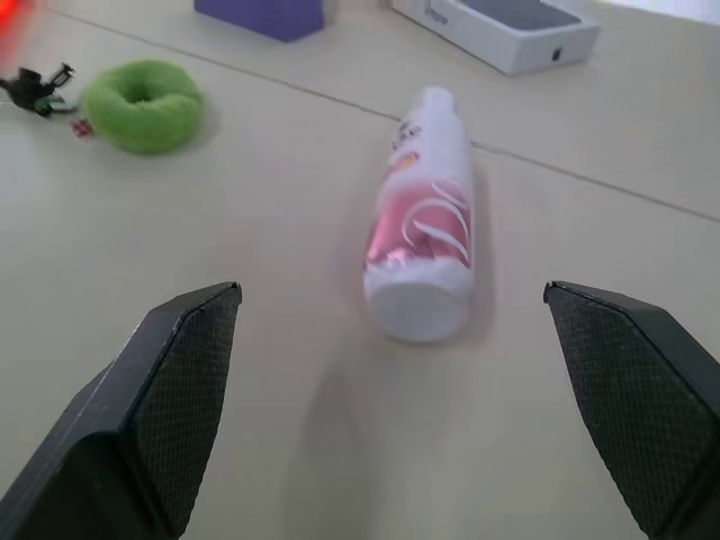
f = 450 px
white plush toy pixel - Not in the image.
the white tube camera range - 142 mm.
